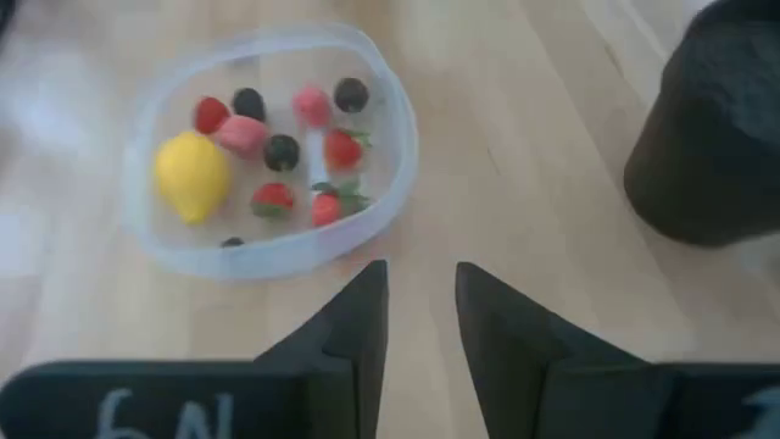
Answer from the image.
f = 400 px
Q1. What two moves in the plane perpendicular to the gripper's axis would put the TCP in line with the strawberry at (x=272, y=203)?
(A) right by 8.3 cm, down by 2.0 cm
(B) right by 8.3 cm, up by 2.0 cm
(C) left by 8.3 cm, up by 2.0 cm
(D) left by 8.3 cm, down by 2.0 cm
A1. (D)

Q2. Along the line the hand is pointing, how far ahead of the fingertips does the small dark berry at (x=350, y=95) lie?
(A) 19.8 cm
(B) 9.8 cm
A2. (A)

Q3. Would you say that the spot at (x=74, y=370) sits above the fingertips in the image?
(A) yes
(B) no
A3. (B)

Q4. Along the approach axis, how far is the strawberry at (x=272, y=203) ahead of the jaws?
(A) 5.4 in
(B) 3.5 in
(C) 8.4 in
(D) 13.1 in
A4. (A)

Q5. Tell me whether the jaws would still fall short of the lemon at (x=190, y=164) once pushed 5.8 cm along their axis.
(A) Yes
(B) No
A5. (A)

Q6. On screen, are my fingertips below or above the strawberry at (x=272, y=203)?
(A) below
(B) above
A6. (A)

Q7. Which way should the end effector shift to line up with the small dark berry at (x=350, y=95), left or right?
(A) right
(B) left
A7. (B)

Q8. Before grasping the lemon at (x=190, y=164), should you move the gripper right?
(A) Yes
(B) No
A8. (B)

